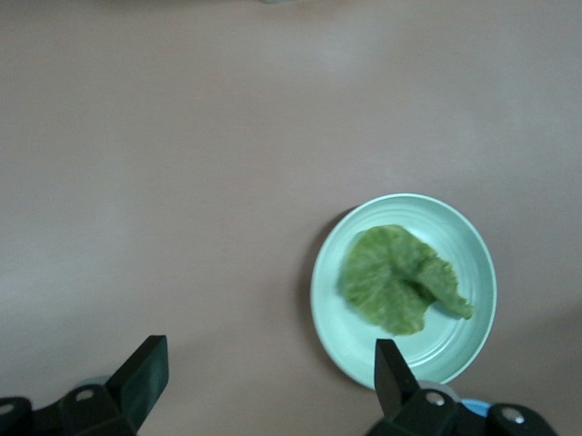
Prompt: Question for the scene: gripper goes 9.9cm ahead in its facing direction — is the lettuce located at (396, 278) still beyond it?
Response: yes

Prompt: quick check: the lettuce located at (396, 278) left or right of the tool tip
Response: right

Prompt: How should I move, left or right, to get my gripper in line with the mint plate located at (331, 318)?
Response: right

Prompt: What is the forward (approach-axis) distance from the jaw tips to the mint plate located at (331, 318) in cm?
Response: roughly 18.1cm

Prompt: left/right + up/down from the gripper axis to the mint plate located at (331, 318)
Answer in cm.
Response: right by 4.7cm, then down by 4.9cm

